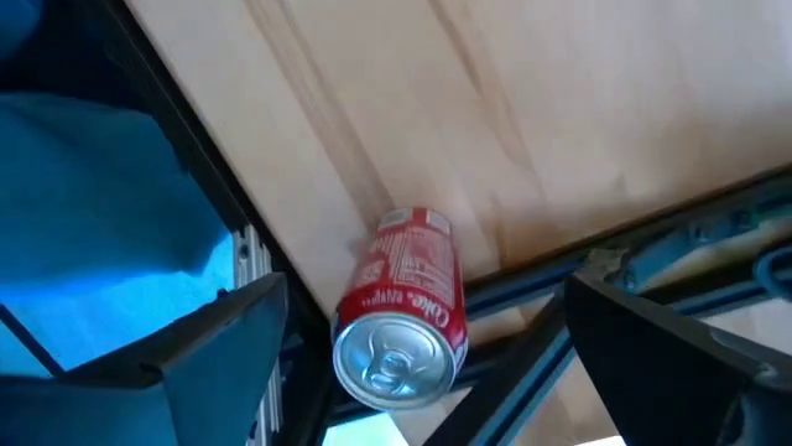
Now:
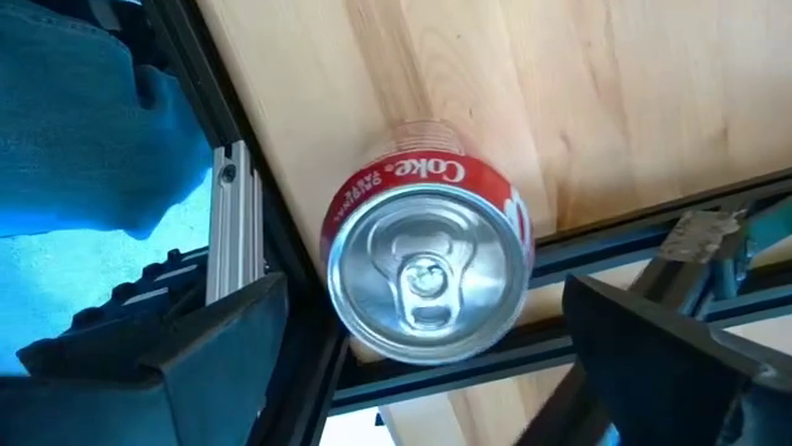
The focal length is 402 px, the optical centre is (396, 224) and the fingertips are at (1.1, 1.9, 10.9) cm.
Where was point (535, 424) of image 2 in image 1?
[447, 421]
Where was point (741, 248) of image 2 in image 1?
[622, 282]
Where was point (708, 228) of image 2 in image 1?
[600, 267]
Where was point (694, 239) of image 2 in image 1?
[589, 276]
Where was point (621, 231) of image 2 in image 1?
[546, 267]
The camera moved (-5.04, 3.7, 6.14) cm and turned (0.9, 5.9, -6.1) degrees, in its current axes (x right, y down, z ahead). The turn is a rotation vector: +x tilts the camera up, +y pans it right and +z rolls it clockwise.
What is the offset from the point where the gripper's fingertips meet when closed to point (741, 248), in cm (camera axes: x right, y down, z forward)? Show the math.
Same point in image 1: (622, 282)
Lens distortion: small
With the camera's turn undone = (622, 282) rotated by (-0.9, -5.9, 6.1) degrees = (564, 306)
Shift in x = 564 - 741 = -177 px
Pixels from centre = 564 - 396 = 168 px
Depth = (focal length × move right - pixels from centre × move ahead) / shift = (402 × (-5.04) - 168 × 6.14) / (-177) = (-2026.08 - 1031.52) / (-177) = -3057.6 / (-177) = 17.3 cm
Right of the camera ≈ 15.1 cm
Down from the camera ≈ 1.1 cm
Offset = (right, down, depth) - fingertips = (15.1, 1.1, 17.3) - (1.1, 1.9, 10.9) = (14.0, -0.8, 6.4) cm
Would the fingertips close on that exact spot? no
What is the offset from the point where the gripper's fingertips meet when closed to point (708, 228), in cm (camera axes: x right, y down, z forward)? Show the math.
Same point in image 1: (600, 267)
Lens distortion: small
With the camera's turn undone = (600, 267) rotated by (-0.9, -5.9, 6.1) degrees = (545, 290)
Shift in x = 545 - 708 = -163 px
Pixels from centre = 545 - 396 = 149 px
Depth = (focal length × move right - pixels from centre × move ahead) / shift = (402 × (-5.04) - 149 × 6.14) / (-163) = (-2026.08 - 914.86) / (-163) = -2940.94 / (-163) = 18.0 cm
Right of the camera ≈ 14.2 cm
Down from the camera ≈ 0.2 cm
Offset = (right, down, depth) - fingertips = (14.2, 0.2, 18.0) - (1.1, 1.9, 10.9) = (13.1, -1.7, 7.1) cm
Would the fingertips close on that exact spot? no
